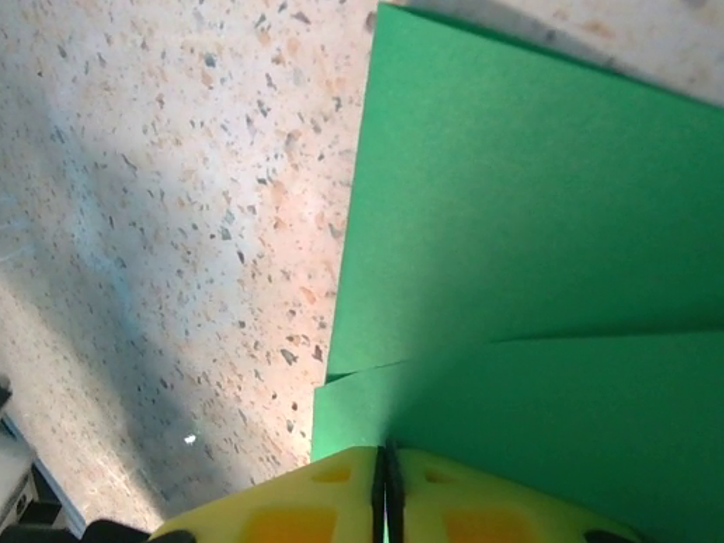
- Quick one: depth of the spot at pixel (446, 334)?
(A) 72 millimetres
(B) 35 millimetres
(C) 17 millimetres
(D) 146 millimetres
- A
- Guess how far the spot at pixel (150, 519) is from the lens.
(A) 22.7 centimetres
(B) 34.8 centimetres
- A
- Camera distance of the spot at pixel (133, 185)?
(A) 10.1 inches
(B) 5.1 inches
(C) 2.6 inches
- B
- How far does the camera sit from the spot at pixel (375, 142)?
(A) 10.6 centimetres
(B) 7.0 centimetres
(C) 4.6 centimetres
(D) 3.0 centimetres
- B
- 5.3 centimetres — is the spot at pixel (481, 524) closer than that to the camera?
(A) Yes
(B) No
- B
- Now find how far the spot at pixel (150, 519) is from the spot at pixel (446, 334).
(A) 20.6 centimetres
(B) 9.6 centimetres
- A
